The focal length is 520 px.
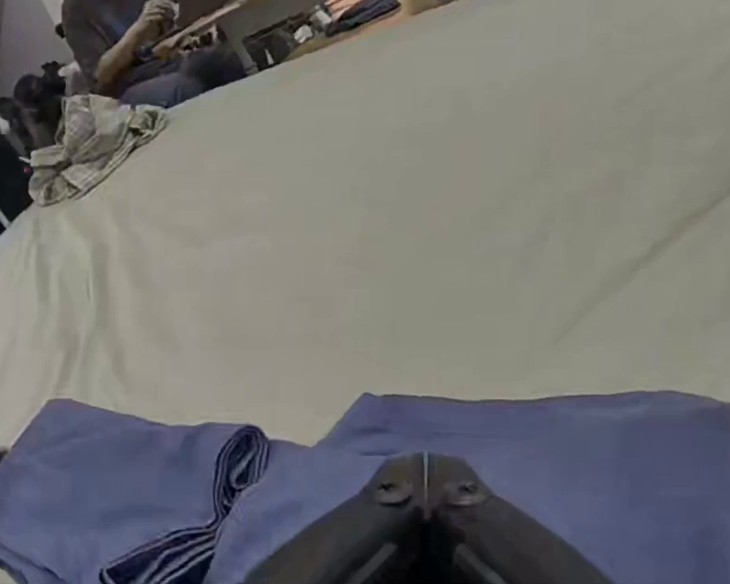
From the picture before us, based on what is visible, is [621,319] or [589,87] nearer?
[621,319]

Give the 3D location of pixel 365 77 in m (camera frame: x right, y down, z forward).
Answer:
(-0.003, -0.298, 0.689)

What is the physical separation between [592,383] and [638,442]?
5.5 cm

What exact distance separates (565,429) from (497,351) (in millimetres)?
74

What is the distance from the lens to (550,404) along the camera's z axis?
197 mm

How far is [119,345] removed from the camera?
418 mm

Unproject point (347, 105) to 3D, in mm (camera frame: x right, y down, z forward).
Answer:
(-24, -231, 622)

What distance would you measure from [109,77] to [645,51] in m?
1.828

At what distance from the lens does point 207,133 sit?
0.841 m

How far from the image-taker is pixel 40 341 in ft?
1.651

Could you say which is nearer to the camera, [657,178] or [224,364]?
[657,178]

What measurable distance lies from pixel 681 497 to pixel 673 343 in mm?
87

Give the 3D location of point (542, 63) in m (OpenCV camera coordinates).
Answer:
(0.177, -0.227, 0.469)

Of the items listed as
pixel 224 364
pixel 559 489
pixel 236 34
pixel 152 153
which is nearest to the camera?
pixel 559 489

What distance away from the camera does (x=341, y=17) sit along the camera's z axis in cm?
189.1

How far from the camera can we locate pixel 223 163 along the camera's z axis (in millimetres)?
658

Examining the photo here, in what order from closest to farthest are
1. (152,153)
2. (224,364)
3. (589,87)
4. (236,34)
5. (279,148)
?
(224,364) → (589,87) → (279,148) → (152,153) → (236,34)

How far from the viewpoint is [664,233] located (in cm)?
24.3

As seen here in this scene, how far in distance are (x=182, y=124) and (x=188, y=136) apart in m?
0.150

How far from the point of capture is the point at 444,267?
12.17 inches

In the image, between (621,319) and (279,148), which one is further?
(279,148)

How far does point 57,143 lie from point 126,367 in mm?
887

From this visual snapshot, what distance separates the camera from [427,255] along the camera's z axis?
32.6 cm
